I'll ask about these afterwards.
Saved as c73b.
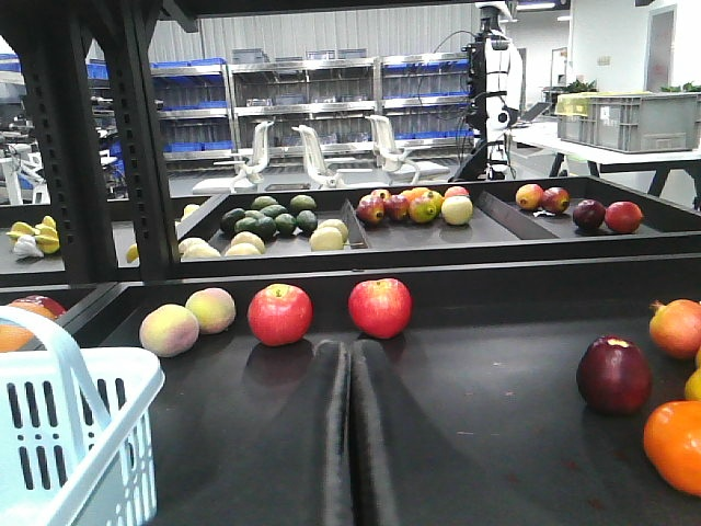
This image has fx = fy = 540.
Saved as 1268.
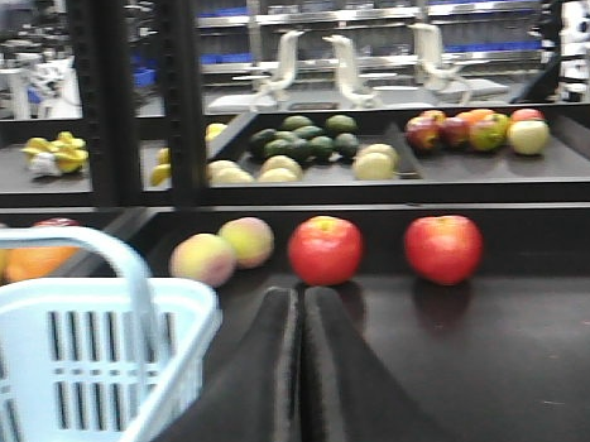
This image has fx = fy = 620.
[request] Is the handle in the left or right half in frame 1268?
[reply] left
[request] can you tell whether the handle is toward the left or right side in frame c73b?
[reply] left
